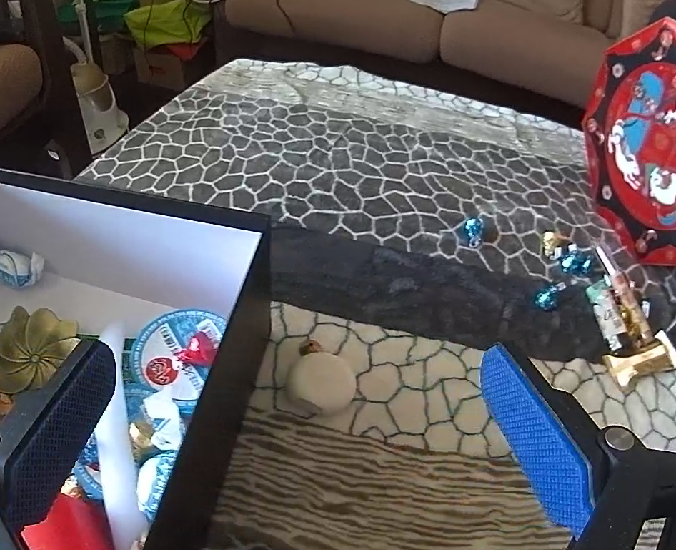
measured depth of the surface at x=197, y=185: 44.6 cm
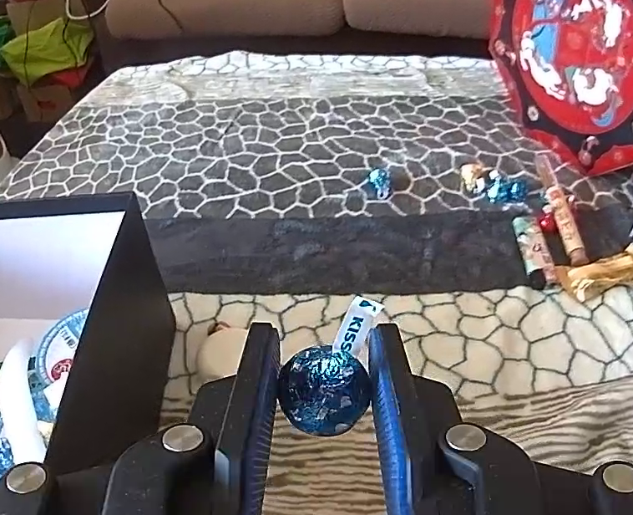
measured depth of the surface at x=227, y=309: 37.8 cm
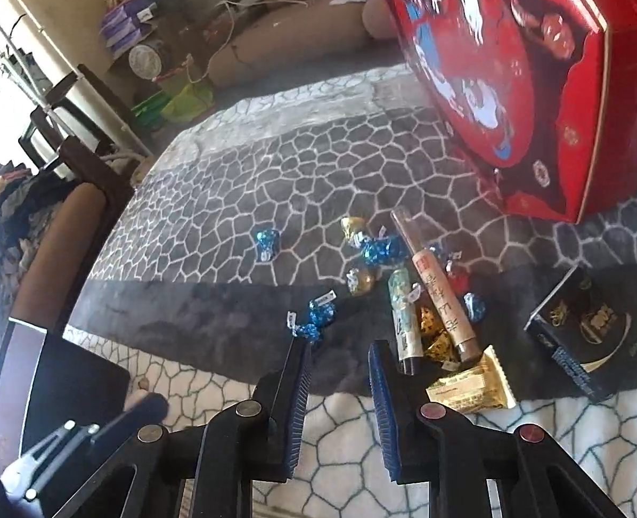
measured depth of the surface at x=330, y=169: 35.3 cm
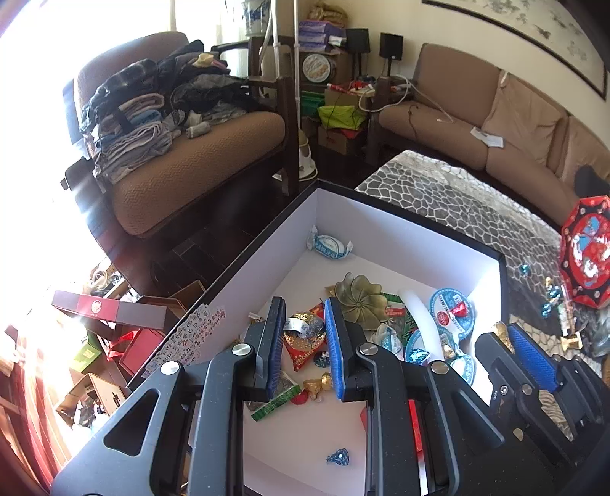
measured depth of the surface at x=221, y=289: 20.8 cm
